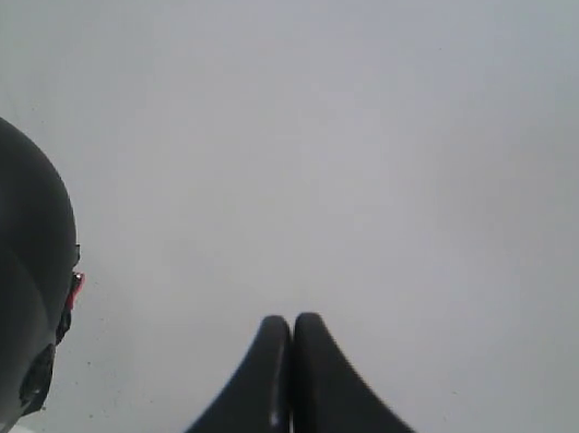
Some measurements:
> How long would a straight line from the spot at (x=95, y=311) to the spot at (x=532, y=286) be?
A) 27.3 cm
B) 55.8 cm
B) 55.8 cm
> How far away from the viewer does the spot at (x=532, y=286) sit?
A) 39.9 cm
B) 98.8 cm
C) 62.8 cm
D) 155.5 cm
C) 62.8 cm
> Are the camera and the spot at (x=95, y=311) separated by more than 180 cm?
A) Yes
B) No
B) No
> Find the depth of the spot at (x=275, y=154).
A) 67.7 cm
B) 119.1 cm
A) 67.7 cm
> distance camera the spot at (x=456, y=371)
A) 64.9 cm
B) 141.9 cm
A) 64.9 cm
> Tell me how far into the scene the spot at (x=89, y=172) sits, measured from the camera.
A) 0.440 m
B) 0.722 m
B) 0.722 m
